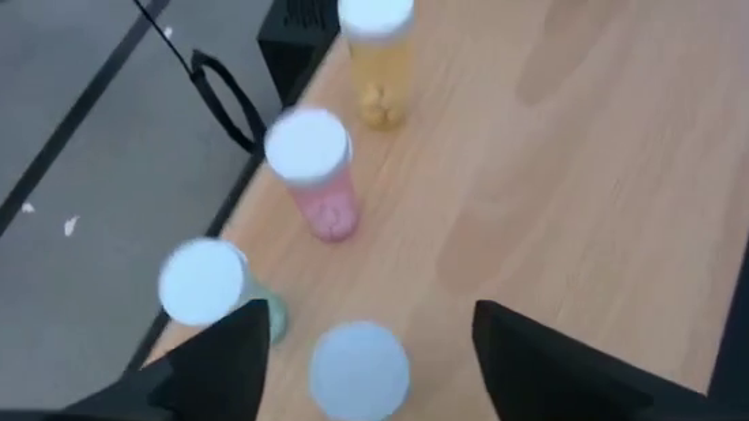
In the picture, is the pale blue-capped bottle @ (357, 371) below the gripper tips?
yes
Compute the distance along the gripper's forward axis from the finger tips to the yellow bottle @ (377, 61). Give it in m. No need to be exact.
0.08m
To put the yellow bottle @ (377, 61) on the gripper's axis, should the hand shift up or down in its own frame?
up
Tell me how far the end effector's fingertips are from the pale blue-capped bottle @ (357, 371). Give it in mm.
12mm
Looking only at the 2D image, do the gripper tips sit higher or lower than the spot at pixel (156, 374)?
higher
